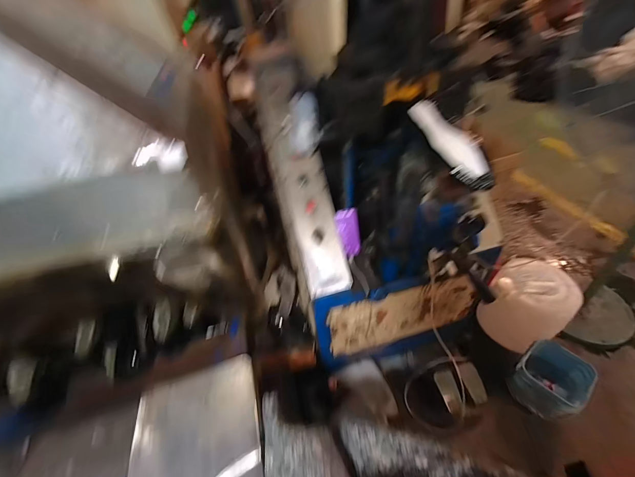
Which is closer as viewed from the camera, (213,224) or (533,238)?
(213,224)

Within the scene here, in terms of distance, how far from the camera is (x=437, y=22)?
0.719 m

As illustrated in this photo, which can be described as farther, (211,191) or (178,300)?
(178,300)

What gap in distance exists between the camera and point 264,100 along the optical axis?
3.334ft

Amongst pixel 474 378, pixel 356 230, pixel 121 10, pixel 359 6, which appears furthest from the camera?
pixel 474 378

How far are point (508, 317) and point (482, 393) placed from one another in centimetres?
33.9

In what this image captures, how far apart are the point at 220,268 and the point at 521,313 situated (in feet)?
4.092

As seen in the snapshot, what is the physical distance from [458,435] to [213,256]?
1.145 m

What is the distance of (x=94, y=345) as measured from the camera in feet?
2.424

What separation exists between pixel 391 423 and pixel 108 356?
92.9 centimetres

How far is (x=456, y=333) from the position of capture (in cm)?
131.8

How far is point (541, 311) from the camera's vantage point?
1212mm

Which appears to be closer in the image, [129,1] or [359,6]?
[129,1]

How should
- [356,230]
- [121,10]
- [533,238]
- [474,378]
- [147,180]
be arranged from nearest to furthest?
1. [147,180]
2. [121,10]
3. [356,230]
4. [474,378]
5. [533,238]

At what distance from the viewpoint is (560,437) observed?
112.8 centimetres

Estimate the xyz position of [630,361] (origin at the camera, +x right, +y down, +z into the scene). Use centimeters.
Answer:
(138.3, 54.2, 131.7)

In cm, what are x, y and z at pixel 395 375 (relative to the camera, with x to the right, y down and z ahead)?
(34.9, 61.2, 133.0)

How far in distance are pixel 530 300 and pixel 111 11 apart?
159.9 cm

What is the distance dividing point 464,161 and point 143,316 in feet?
2.773

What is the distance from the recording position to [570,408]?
3.548 ft

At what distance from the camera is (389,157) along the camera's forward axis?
105.7 cm

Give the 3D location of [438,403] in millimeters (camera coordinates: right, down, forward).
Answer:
(470, 641, 1159)

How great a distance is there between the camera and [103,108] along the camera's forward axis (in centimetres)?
39.1
